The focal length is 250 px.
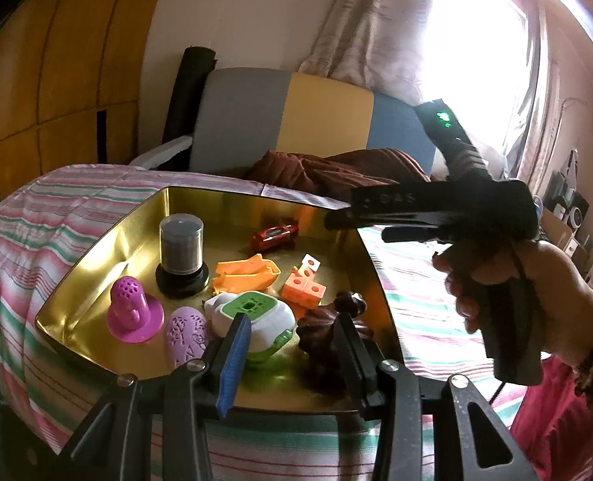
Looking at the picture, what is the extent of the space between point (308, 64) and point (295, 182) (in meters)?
0.885

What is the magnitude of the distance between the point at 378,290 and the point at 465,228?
0.105 meters

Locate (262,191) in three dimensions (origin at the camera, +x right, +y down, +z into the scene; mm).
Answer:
(-69, -101, 489)

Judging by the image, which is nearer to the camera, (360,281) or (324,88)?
(360,281)

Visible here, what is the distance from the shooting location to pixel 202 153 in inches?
38.88

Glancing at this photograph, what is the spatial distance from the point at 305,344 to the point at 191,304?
119mm

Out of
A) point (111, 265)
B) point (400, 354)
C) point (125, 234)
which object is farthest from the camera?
point (125, 234)

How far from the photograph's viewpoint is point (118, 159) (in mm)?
1032

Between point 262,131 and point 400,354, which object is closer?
point 400,354

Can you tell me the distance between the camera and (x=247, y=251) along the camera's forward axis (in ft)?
1.021

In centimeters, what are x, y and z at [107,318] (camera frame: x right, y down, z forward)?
(-16.8, 6.7, 16.2)

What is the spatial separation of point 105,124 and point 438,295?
139.0cm

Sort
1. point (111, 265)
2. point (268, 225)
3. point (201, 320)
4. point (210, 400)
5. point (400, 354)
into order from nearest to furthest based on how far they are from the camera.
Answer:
1. point (210, 400)
2. point (400, 354)
3. point (201, 320)
4. point (111, 265)
5. point (268, 225)

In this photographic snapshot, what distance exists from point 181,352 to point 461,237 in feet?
0.696

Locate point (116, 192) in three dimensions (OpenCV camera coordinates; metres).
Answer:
(-0.367, -0.104, 0.395)

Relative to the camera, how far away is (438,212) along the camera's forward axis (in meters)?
0.125

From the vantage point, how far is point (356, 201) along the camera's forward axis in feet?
0.508

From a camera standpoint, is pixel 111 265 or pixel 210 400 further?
pixel 111 265

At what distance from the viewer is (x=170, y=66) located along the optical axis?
38.89 inches

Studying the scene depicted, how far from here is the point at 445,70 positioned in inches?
41.72

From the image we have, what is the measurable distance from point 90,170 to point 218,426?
0.709 meters

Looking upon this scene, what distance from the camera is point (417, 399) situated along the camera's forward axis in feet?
0.181

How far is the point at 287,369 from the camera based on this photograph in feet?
0.598
